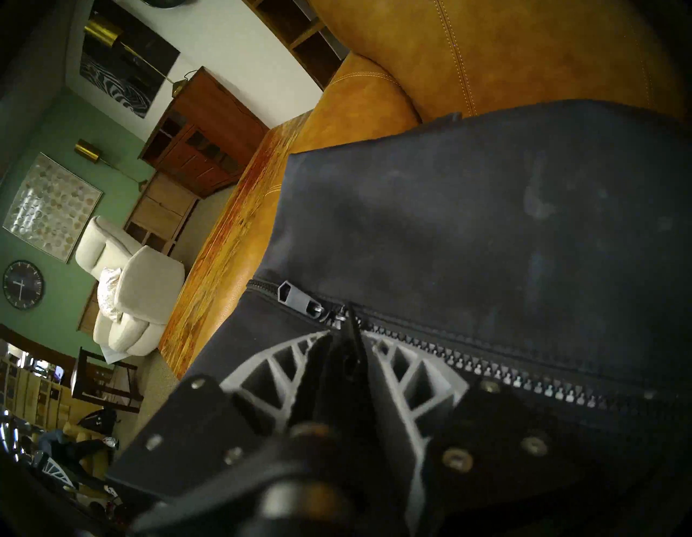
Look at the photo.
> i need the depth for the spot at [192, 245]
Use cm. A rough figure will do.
283 centimetres
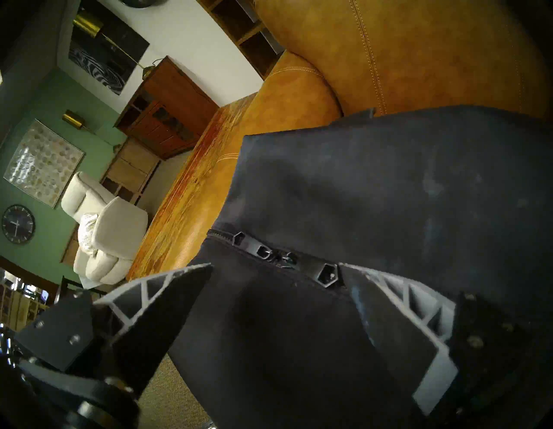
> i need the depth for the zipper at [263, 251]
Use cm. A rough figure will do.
14 centimetres
